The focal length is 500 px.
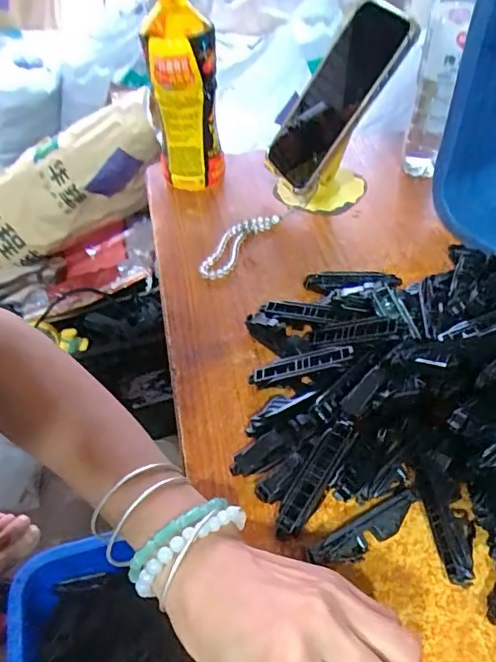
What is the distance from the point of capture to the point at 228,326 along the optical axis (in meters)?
0.425

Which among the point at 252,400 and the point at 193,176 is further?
the point at 193,176

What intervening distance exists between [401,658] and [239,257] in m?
0.355

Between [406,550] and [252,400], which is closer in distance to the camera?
[406,550]

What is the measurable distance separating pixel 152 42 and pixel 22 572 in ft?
1.902

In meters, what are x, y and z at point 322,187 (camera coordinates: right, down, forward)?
(0.080, -0.154, 0.547)

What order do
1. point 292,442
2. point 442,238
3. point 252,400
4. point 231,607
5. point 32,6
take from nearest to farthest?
point 231,607, point 292,442, point 252,400, point 442,238, point 32,6

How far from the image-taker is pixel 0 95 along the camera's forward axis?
1.234m

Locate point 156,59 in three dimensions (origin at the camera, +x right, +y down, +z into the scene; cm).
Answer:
(-8.4, -24.9, 47.5)

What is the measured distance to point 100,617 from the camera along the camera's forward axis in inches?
23.31

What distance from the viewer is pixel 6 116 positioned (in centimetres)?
124.6

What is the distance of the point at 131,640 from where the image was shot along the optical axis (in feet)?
1.903

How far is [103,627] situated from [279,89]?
0.961 m

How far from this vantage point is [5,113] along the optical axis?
4.084ft

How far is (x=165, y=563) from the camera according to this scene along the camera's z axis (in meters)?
0.240

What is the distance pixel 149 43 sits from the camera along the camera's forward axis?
1.531ft

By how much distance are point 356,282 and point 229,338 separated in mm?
115

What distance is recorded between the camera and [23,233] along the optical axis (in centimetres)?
85.3

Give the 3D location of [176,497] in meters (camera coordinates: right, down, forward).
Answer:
(-0.039, 0.091, 0.271)

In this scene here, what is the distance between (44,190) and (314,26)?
0.705 meters

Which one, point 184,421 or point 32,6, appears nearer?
point 184,421

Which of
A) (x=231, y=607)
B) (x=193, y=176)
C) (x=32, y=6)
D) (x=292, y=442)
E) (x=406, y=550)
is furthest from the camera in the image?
(x=32, y=6)

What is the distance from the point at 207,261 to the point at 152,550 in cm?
29.3
